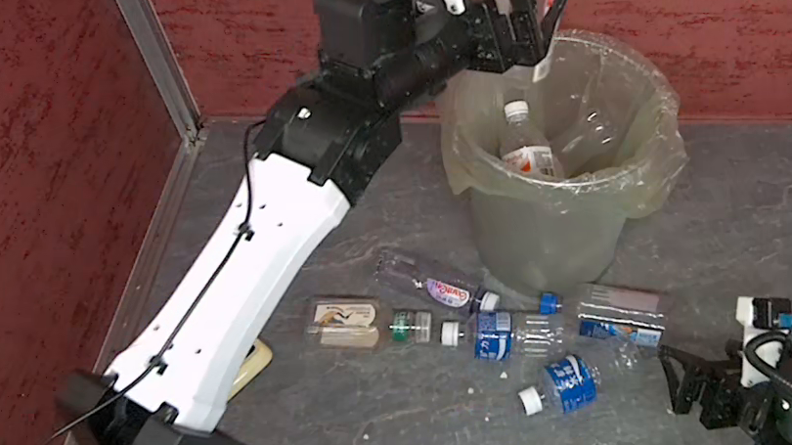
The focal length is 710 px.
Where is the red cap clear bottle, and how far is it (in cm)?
(588, 131), 97.2 cm
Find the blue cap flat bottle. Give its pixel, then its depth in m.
(636, 314), 0.996 m
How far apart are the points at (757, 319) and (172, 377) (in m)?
0.55
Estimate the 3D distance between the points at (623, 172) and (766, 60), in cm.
51.8
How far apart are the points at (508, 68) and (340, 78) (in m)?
0.15
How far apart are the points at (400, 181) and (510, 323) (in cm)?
35.4
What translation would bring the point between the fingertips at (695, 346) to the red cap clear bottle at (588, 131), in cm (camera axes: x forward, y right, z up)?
14.4, -10.7, 26.3
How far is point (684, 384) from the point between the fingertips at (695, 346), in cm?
10.2
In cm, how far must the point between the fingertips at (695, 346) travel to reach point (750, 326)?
11.3
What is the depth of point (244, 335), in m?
0.47
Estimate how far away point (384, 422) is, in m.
0.91
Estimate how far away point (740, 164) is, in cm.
118.2
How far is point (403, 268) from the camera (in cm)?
102.7
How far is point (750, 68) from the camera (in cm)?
117.8
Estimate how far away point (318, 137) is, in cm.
49.7
